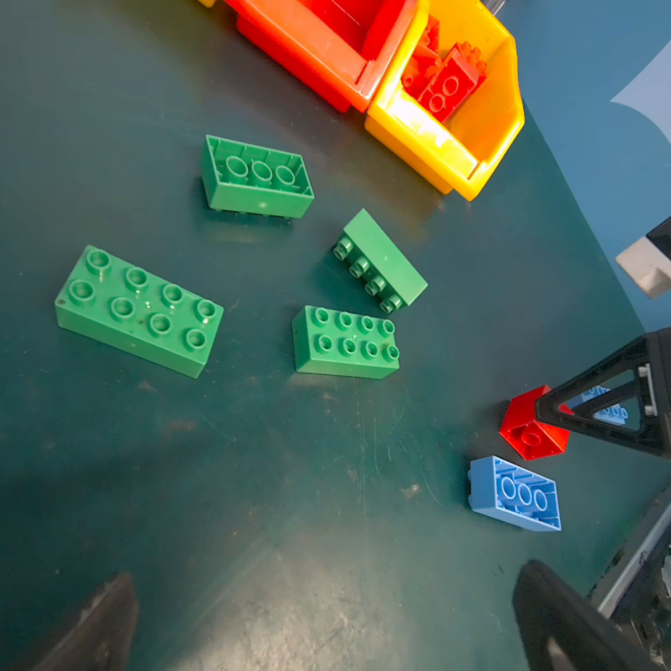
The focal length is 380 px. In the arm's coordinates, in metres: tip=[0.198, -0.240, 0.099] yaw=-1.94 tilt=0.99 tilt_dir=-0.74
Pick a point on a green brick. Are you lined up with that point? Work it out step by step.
Green brick: pixel (116, 303)
Going straight down, the gripper lands at: (213, 572)
Error right in the image: about -0.059 m
Error up in the image: about 0.097 m
Image right, in the arm's axes = (cos(yaw), sin(yaw)) = (cos(-1.94), sin(-1.94)) = (-0.361, -0.933)
Image up, in the arm's axes = (-sin(yaw), cos(yaw)) = (0.933, -0.361)
Move = error right * image right + error up * image up = -0.059 * (-0.361, -0.933) + 0.097 * (0.933, -0.361) = (0.112, 0.020) m
New position = tip + move = (0.198, -0.240) + (0.112, 0.020) = (0.310, -0.220) m
Distance to move = sqrt(0.112^2 + 0.020^2) = 0.114 m
Lined up (within 0.02 m)? 0.114 >= 0.02, so no
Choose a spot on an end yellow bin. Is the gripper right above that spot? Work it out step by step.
End yellow bin: pixel (455, 152)
Going straight down, the gripper lands at: (213, 572)
Error right in the image: about 0.157 m
Error up in the image: about 0.290 m
Image right, in the arm's axes = (cos(yaw), sin(yaw)) = (cos(-1.94), sin(-1.94)) = (-0.361, -0.933)
Image up, in the arm's axes = (-sin(yaw), cos(yaw)) = (0.933, -0.361)
Move = error right * image right + error up * image up = 0.157 * (-0.361, -0.933) + 0.290 * (0.933, -0.361) = (0.214, -0.251) m
New position = tip + move = (0.198, -0.240) + (0.214, -0.251) = (0.412, -0.491) m
Distance to move = sqrt(0.214^2 + (-0.251)^2) = 0.330 m
Lined up (within 0.02 m)? 0.330 >= 0.02, so no
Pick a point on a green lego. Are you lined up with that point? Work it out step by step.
Green lego: pixel (343, 343)
Going straight down, the gripper lands at: (213, 572)
Error right in the image: about 0.055 m
Error up in the image: about 0.107 m
Image right, in the arm's axes = (cos(yaw), sin(yaw)) = (cos(-1.94), sin(-1.94)) = (-0.361, -0.933)
Image up, in the arm's axes = (-sin(yaw), cos(yaw)) = (0.933, -0.361)
Move = error right * image right + error up * image up = 0.055 * (-0.361, -0.933) + 0.107 * (0.933, -0.361) = (0.080, -0.090) m
New position = tip + move = (0.198, -0.240) + (0.080, -0.090) = (0.278, -0.330) m
Distance to move = sqrt(0.080^2 + (-0.090)^2) = 0.120 m
Lined up (within 0.02 m)? 0.120 >= 0.02, so no
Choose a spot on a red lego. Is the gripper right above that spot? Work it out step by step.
Red lego: pixel (537, 439)
Going straight down, the gripper lands at: (213, 572)
Error right in the image: about 0.231 m
Error up in the image: about 0.079 m
Image right, in the arm's axes = (cos(yaw), sin(yaw)) = (cos(-1.94), sin(-1.94)) = (-0.361, -0.933)
Image up, in the arm's axes = (-sin(yaw), cos(yaw)) = (0.933, -0.361)
Move = error right * image right + error up * image up = 0.231 * (-0.361, -0.933) + 0.079 * (0.933, -0.361) = (-0.010, -0.244) m
New position = tip + move = (0.198, -0.240) + (-0.010, -0.244) = (0.188, -0.484) m
Distance to move = sqrt((-0.010)^2 + (-0.244)^2) = 0.244 m
Lined up (within 0.02 m)? 0.244 >= 0.02, so no
